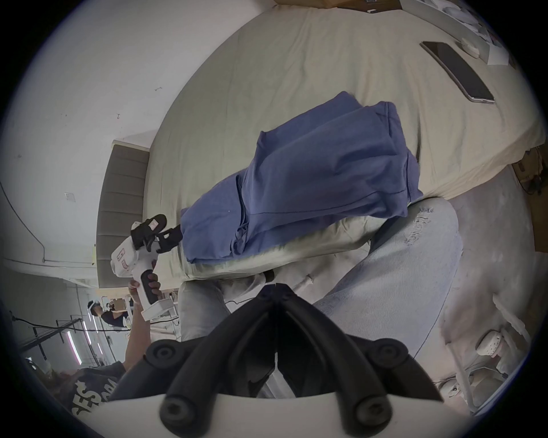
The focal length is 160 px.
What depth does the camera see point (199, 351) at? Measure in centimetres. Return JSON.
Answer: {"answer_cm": 4.4}
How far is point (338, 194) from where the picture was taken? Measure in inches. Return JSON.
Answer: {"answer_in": 6.2}
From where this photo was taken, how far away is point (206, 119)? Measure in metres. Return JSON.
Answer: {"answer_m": 0.400}
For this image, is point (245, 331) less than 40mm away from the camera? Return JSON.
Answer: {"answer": false}
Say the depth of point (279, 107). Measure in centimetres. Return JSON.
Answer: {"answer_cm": 24.3}
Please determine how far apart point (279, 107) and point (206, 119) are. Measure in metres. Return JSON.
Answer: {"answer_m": 0.284}
